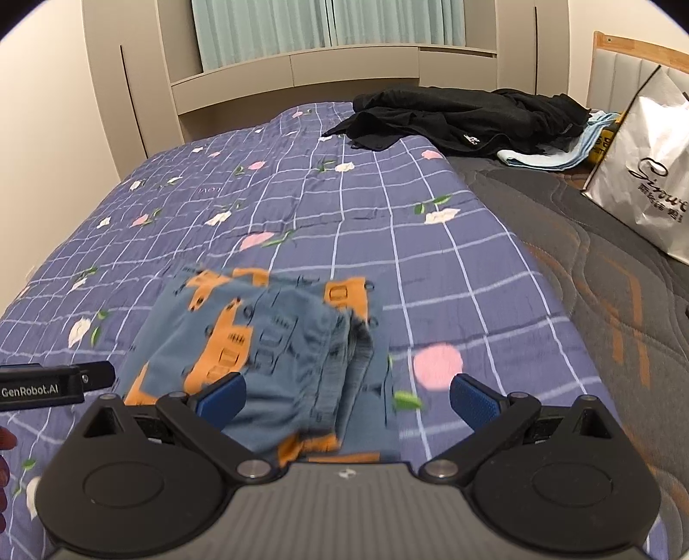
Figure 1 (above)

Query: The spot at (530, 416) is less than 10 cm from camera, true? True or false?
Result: true
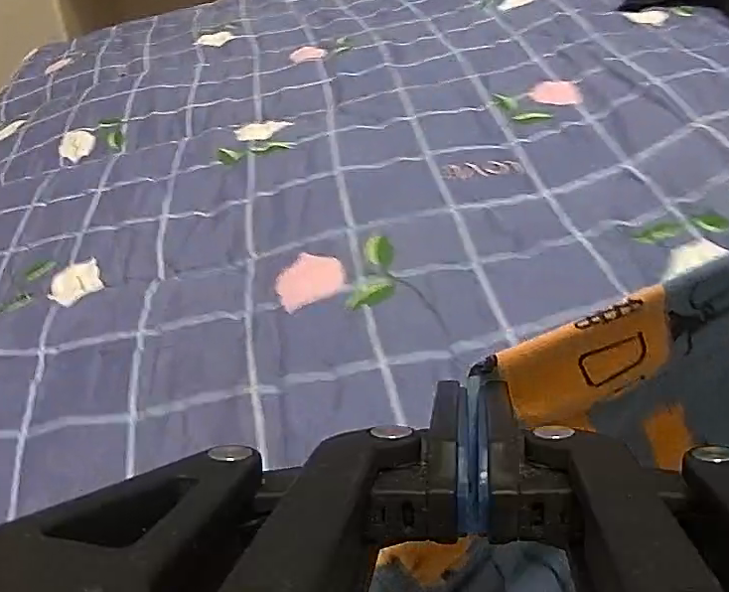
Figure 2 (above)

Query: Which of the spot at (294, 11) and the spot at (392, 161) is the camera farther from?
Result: The spot at (294, 11).
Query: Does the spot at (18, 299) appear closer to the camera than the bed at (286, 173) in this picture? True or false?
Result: true
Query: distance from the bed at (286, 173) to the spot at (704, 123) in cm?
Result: The distance is about 31.7 cm.
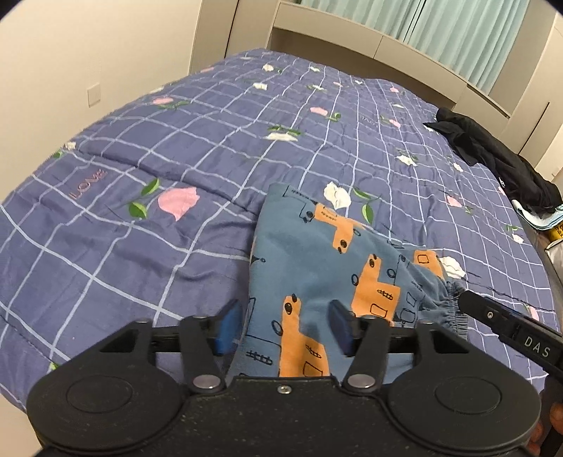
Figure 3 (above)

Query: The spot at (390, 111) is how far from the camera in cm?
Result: It's 77.8 cm away.
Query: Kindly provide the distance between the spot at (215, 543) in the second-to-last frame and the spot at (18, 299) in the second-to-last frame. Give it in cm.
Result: Roughly 45.9 cm in a straight line.
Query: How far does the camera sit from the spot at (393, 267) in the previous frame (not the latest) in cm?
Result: The depth is 44.2 cm.
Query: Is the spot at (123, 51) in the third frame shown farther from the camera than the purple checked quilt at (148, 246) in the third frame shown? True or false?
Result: true
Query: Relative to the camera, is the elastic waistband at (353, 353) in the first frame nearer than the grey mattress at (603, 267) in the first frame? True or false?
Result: true
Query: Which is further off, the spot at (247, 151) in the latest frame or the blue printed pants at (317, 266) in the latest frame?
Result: It's the spot at (247, 151) in the latest frame.
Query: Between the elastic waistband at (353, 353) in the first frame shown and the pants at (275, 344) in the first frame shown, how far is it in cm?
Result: 5.6 cm
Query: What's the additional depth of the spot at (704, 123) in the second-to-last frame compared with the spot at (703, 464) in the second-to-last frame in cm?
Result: Roughly 39.9 cm.
